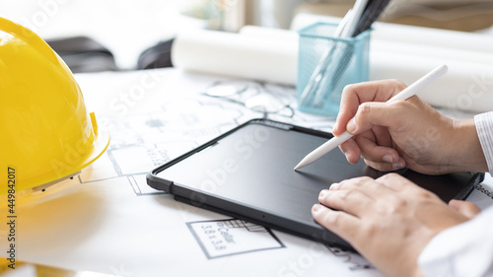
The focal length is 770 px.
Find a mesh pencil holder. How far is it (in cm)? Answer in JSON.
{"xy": [328, 67], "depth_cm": 87.4}
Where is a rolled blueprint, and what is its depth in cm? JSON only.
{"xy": [237, 55], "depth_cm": 99.9}
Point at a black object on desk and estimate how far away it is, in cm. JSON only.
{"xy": [274, 181], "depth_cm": 68.5}
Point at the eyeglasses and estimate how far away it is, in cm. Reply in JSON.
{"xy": [254, 96], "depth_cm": 95.1}
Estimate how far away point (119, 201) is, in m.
0.689
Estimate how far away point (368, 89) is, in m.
0.739
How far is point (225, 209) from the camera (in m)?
0.659
